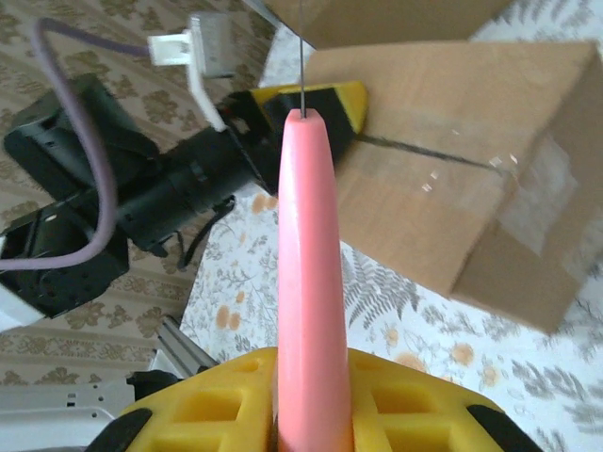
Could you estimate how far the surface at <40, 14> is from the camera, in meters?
0.59 m
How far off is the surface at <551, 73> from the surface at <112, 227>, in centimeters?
26 cm
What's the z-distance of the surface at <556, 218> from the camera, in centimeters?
21 cm
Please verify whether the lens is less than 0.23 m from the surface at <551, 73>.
yes
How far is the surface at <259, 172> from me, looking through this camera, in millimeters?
264 mm
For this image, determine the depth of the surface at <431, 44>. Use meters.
0.23 m
